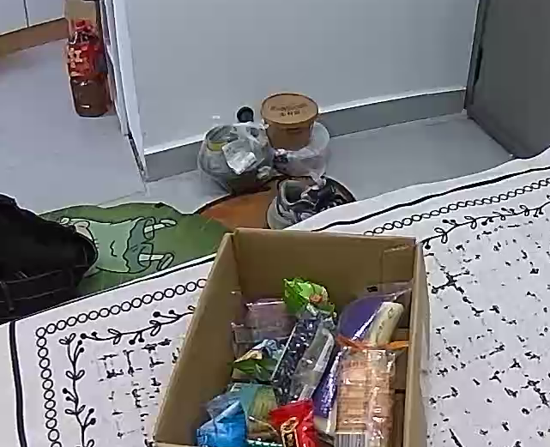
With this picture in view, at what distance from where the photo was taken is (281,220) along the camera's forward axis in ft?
4.270

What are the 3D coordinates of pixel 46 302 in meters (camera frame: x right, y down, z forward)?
(-0.412, 0.127, 1.085)

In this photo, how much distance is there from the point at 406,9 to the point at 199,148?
2.045 feet

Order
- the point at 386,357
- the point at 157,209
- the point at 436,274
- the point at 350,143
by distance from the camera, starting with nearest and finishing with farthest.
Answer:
the point at 386,357
the point at 436,274
the point at 157,209
the point at 350,143

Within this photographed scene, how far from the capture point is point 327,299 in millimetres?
486

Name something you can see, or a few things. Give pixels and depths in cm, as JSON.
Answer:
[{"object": "cardboard box", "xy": [295, 380], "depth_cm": 41.9}]

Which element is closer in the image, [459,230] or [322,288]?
[322,288]

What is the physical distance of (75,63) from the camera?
1.719m

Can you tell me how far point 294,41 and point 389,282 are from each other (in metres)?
1.125

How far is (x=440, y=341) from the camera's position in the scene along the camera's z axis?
1.673 ft

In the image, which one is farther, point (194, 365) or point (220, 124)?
point (220, 124)

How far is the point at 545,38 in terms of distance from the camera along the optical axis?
1371 mm

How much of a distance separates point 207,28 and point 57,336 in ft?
3.385

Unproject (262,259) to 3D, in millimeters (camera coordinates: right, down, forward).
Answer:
(-10, 28, 507)

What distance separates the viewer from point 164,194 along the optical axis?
1501 millimetres

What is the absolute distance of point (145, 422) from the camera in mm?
469

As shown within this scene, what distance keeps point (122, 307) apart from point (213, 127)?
3.419ft

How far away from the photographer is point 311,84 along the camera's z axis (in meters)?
1.586
